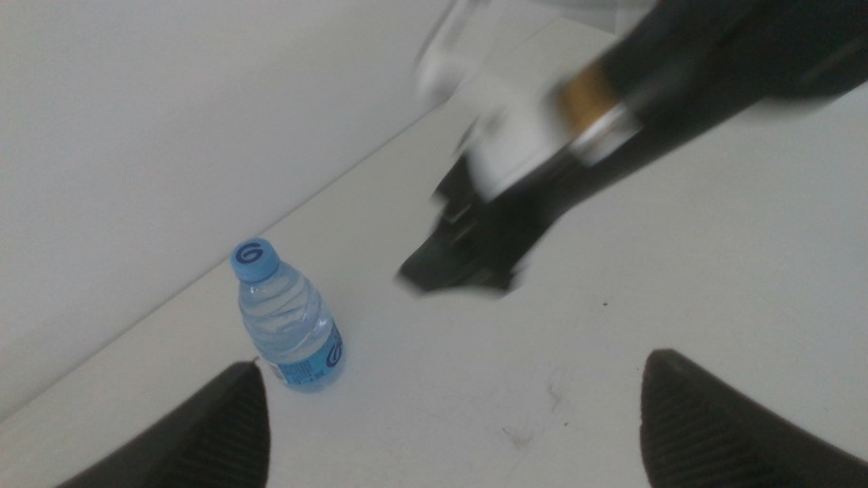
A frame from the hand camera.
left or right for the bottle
left
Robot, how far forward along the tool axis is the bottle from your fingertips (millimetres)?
319
